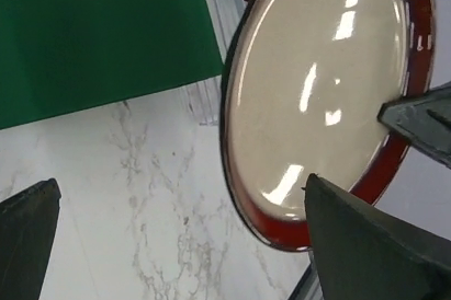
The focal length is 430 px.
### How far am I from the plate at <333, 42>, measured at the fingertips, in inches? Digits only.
7

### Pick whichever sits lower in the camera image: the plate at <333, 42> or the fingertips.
the fingertips

